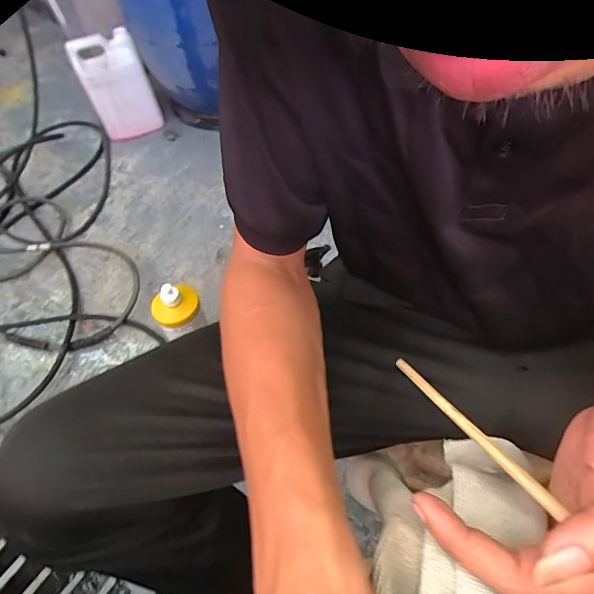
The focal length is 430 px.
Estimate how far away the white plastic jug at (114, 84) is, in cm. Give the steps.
Endpoints: (94, 34), (136, 137)
True span ≈ 32.7 cm
Span in the image = sqrt((136 - 94)^2 + (137 - 34)^2) = 111 px
Distance = focal length * true span / span in the image = 430 * 32.7 / 111 = 126.7 cm
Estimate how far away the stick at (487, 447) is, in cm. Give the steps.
Endpoints: (400, 359), (565, 519)
True span ≈ 12.6 cm
Span in the image = sqrt((565 - 400)^2 + (519 - 359)^2) = 230 px
Distance = focal length * true span / span in the image = 430 * 12.6 / 230 = 23.6 cm
